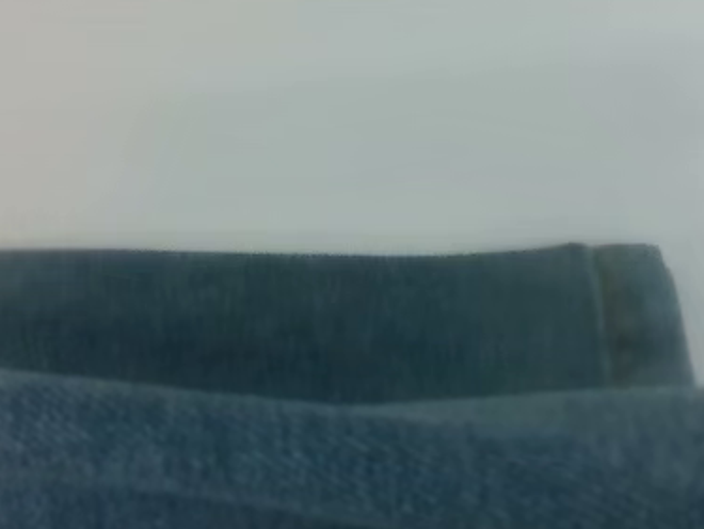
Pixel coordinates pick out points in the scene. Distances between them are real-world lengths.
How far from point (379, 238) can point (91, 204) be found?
78 mm

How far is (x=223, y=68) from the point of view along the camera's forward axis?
326mm

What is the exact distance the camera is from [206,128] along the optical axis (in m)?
0.316

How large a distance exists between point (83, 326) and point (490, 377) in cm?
9.9

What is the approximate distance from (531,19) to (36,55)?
0.462ft

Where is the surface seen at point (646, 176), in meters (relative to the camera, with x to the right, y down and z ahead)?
(0.074, -0.022, 0.285)

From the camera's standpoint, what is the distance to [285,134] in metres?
0.311

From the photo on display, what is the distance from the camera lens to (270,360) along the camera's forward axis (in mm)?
275

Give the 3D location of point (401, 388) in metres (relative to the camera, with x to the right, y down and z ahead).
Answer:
(0.012, 0.029, 0.268)

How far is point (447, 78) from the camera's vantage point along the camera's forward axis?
0.311m

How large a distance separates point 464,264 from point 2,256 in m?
0.117

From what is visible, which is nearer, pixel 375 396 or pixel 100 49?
pixel 375 396

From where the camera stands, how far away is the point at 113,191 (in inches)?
12.21

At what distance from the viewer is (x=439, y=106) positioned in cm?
30.7

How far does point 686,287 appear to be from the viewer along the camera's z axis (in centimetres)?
26.9

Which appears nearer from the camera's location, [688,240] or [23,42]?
[688,240]

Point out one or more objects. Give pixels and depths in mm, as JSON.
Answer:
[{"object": "stitched hem", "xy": [629, 315], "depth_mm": 267}, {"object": "counter", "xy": [599, 95], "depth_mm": 301}]
